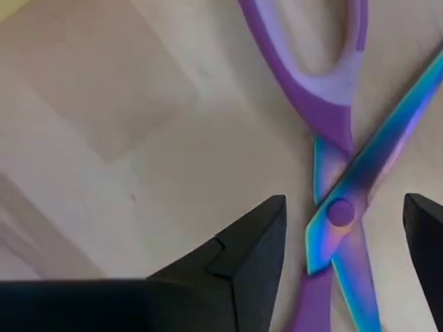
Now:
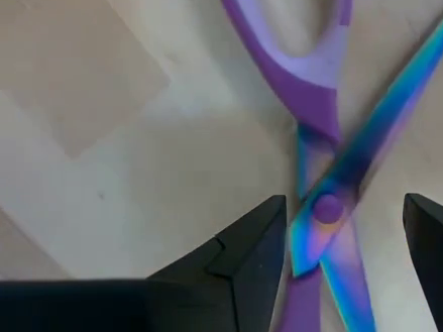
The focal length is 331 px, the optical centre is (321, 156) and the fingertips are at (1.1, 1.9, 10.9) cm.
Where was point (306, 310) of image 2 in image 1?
[319, 303]
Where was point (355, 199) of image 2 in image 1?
[365, 205]
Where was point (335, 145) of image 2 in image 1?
[348, 156]
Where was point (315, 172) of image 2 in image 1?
[329, 180]
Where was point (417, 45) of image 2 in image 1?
[423, 65]
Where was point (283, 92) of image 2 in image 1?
[302, 109]
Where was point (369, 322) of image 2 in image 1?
[375, 316]
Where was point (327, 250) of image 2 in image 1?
[338, 250]
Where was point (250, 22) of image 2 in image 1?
[272, 41]
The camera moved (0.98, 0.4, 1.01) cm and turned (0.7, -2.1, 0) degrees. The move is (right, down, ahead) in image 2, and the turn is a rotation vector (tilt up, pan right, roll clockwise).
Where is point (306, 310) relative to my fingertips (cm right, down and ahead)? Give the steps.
In image 1: (319, 303)
Lens distortion: small
Corrected for the turn = (319, 303) rotated by (-0.7, 2.1, 0) degrees = (331, 308)
Disparity in x = 331 − 306 = 25 px
Pixels from centre = 331 − 321 = 10 px
Depth = (focal length × move right − pixels from centre × move ahead) ÷ disparity = (331 × 0.98 − 10 × 1.01) ÷ 25 = (324.38 − 10.1) ÷ 25 = 314.28 ÷ 25 = 12.6 cm
Right of the camera = (x − centre x) × depth ÷ focal length = (306 − 321) × 12.6 ÷ 331 = -0.6 cm
Down from the camera = (y − centre y) × depth ÷ focal length = (310 − 156) × 12.6 ÷ 331 = 5.9 cm
Offset = (right, down, depth) − fingertips = (-0.6, 5.9, 12.6) − (1.1, 1.9, 10.9) = (-1.7, 4.0, 1.7) cm
Would closing now pinch that exact spot? no
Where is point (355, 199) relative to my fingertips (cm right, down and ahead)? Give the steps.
In image 1: (365, 205)
Lens distortion: small
Corrected for the turn = (365, 205) rotated by (-0.7, 2.1, 0) degrees = (378, 209)
Disparity in x = 378 − 355 = 23 px
Pixels from centre = 378 − 321 = 57 px
Depth = (focal length × move right − pixels from centre × move ahead) ÷ disparity = (331 × 0.98 − 57 × 1.01) ÷ 23 = (324.38 − 57.57) ÷ 23 = 266.81 ÷ 23 = 11.6 cm
Right of the camera = (x − centre x) × depth ÷ focal length = (355 − 321) × 11.6 ÷ 331 = 1.2 cm
Down from the camera = (y − centre y) × depth ÷ focal length = (199 − 156) × 11.6 ÷ 331 = 1.5 cm
Offset = (right, down, depth) − fingertips = (1.2, 1.5, 11.6) − (1.1, 1.9, 10.9) = (0.1, -0.4, 0.7) cm
Would closing now pinch that exact spot? maybe
